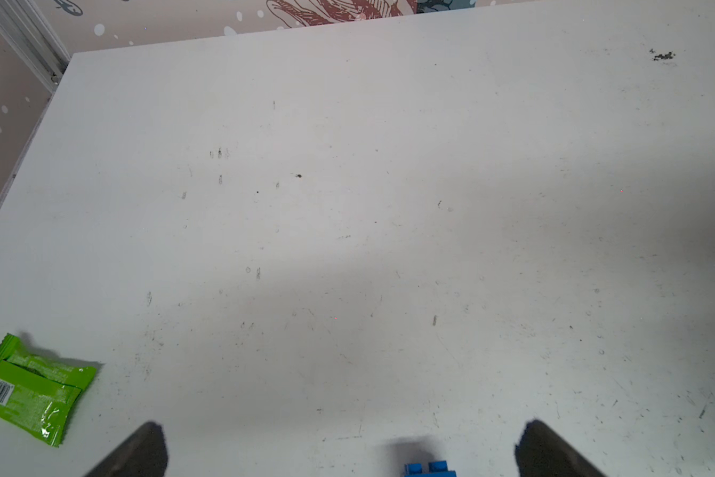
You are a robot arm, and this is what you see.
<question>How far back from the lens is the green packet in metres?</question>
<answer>0.272</answer>
